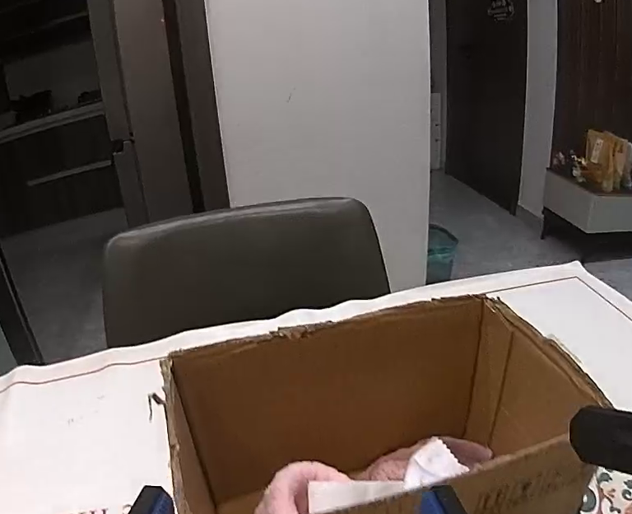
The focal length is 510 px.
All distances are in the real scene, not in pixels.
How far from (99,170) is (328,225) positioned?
283.5cm

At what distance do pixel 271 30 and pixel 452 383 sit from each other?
110.5 cm

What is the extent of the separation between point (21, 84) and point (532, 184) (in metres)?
3.350

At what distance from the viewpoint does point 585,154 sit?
92.90 inches

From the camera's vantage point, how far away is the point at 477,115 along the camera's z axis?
10.342 feet

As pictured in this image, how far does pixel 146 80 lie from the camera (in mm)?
1353

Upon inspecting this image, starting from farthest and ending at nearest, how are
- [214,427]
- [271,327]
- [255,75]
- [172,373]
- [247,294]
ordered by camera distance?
[255,75] > [247,294] > [271,327] > [214,427] > [172,373]

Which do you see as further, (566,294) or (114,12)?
(114,12)

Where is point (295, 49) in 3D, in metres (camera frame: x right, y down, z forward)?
(-0.047, -0.547, 1.250)

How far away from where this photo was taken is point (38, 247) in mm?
2891

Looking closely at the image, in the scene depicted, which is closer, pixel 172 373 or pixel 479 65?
pixel 172 373

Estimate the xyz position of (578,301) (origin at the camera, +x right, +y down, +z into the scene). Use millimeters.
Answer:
(359, 45, 628)

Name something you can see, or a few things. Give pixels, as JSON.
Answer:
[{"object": "pink fluffy band", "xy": [282, 495]}]

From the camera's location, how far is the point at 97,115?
2936 millimetres

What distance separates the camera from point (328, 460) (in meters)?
0.373

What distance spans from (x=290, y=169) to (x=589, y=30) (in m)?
1.924

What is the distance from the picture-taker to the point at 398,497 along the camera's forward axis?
0.641 ft

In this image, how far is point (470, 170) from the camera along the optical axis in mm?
3367
